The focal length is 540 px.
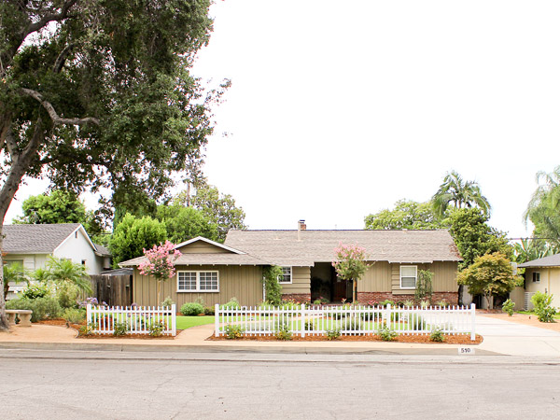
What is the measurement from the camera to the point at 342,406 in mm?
8180

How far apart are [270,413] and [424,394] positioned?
292 centimetres

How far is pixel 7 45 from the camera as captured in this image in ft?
49.9

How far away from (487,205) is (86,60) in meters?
39.5

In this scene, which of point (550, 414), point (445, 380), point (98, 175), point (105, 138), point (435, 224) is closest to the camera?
point (550, 414)

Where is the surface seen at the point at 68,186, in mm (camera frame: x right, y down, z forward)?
(-7508, -845, 19281)

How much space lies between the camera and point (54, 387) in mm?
9172

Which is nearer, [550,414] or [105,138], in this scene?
[550,414]

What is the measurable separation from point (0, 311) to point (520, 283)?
86.2 feet

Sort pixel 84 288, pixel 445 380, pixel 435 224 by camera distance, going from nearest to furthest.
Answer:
pixel 445 380 → pixel 84 288 → pixel 435 224

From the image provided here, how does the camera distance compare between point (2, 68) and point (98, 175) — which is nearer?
point (2, 68)

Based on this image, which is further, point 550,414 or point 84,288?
point 84,288

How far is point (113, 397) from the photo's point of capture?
28.0ft

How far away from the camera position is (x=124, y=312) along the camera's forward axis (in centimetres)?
1556

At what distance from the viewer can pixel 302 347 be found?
46.8 feet

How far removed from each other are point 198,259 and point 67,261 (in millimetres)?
6238

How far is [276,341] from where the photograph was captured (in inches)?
607

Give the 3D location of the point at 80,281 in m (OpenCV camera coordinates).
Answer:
(-8.92, 3.20, 24.30)

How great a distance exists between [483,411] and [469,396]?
105cm

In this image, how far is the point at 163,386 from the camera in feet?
31.1

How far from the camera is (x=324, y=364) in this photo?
41.0ft

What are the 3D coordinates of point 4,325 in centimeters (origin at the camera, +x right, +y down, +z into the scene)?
(-828, 346, 1630)

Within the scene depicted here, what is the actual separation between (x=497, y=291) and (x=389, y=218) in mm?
28028
